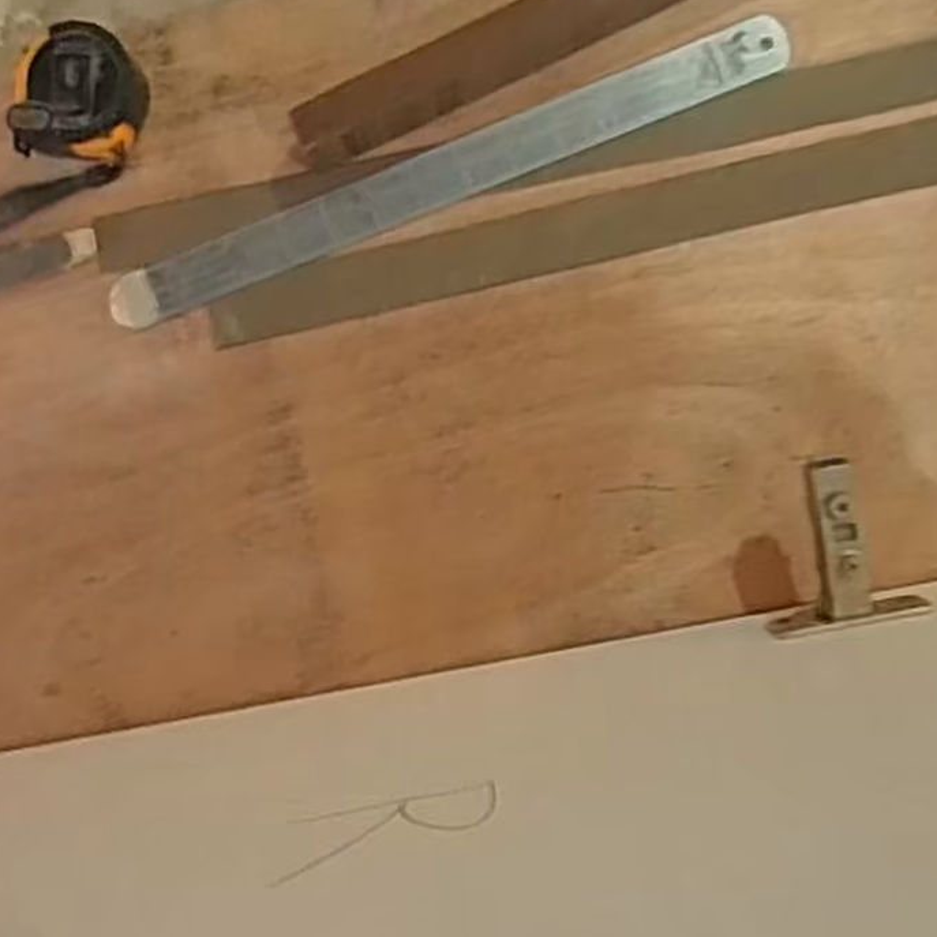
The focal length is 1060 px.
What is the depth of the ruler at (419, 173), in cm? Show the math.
Opposite edges: (112, 312), (787, 39)
Actual size ~ 34.8 cm
Size in the image = sqrt((787 - 112)**2 + (312 - 39)**2) = 728 px
Distance from the camera = focal length * actual size / size in the image = 1060 * 34.8 / 728 = 50.7 cm
